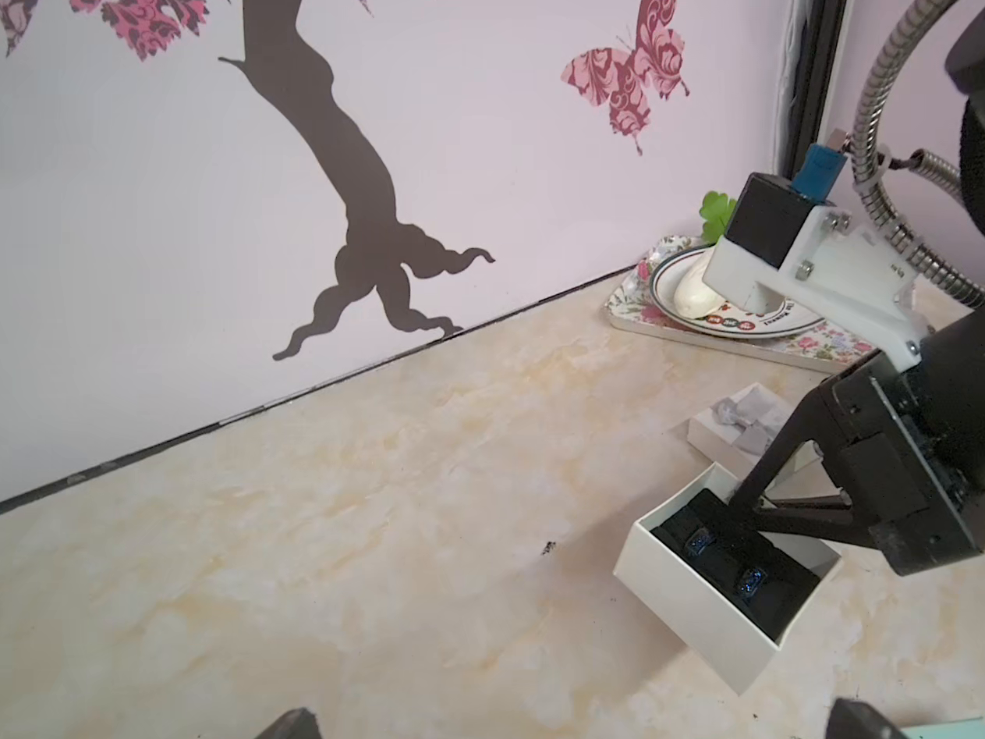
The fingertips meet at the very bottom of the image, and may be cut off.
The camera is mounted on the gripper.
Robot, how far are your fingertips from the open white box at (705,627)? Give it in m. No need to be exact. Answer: 0.14 m
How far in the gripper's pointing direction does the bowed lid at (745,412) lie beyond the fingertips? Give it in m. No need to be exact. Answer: 0.32 m
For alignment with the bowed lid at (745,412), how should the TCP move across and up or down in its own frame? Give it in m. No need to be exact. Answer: 0.14 m right; 0.08 m down
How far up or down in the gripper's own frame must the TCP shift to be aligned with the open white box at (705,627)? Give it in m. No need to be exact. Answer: 0.08 m down
